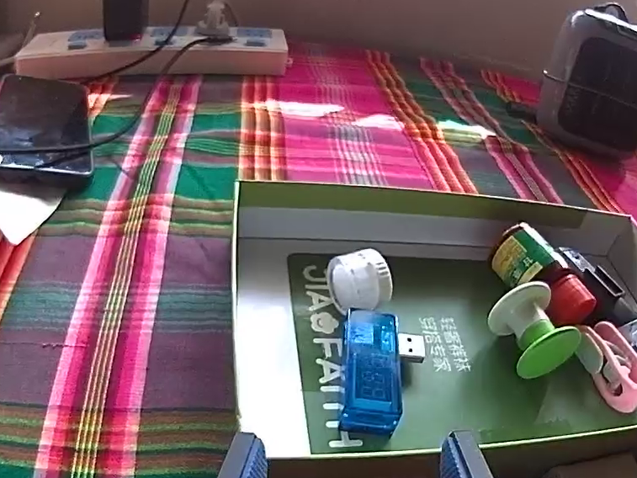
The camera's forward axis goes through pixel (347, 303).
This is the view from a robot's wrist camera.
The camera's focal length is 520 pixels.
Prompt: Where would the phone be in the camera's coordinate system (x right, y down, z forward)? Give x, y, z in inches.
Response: (-8.3, -5.3, 11.2)

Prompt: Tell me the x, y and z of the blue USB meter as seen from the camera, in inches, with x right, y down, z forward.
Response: (0.3, 1.3, 7.2)

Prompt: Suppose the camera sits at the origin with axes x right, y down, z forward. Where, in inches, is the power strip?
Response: (-9.1, -8.8, 14.3)

